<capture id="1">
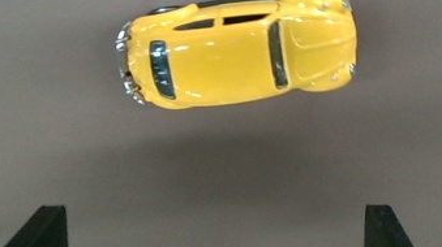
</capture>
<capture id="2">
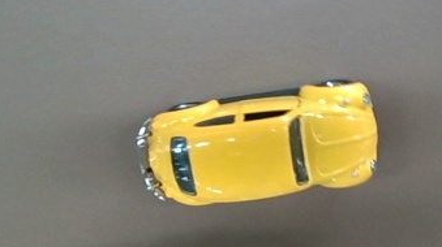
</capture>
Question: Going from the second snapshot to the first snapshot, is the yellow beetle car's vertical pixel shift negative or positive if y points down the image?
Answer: Negative.

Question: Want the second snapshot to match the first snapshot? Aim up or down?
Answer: Down.

